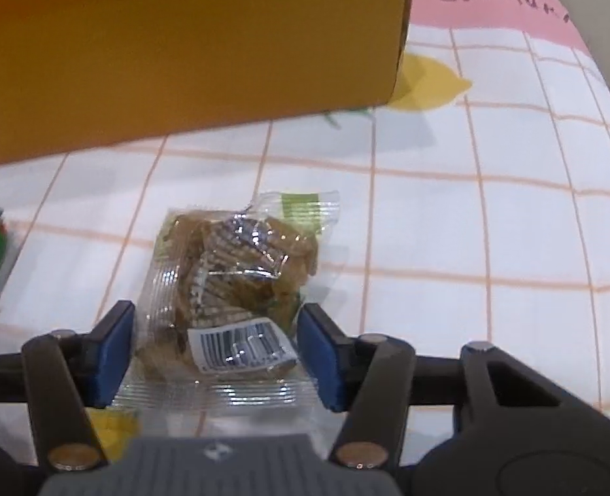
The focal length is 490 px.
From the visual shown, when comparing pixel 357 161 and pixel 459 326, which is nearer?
pixel 459 326

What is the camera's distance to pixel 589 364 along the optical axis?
16.0 cm

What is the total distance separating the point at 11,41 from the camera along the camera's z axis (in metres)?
0.150

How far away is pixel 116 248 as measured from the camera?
0.604ft

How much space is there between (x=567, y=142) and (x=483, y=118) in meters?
0.046

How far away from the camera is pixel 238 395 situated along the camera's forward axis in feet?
0.422

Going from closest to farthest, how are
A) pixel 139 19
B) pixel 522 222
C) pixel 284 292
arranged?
pixel 284 292, pixel 139 19, pixel 522 222

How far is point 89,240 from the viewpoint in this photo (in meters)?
0.186

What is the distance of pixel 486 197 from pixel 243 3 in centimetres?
12.5

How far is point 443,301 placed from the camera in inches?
6.86

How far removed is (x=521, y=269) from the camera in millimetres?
181

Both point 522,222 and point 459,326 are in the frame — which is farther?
point 522,222

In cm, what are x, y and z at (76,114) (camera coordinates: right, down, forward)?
(-9.8, -5.7, 19.0)

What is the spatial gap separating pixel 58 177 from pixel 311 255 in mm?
134

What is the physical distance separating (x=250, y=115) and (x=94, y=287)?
0.335 ft

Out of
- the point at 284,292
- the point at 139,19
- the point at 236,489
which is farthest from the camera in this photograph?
the point at 139,19

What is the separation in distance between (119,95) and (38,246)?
0.073 metres

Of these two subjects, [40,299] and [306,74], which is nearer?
[40,299]

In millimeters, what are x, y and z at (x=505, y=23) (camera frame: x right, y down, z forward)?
(130, -133, 264)

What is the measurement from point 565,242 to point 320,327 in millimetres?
128

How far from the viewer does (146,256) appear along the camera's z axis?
183mm

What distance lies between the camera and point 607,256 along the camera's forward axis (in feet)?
0.600

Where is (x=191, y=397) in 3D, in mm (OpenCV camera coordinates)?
(-30, 42, 129)
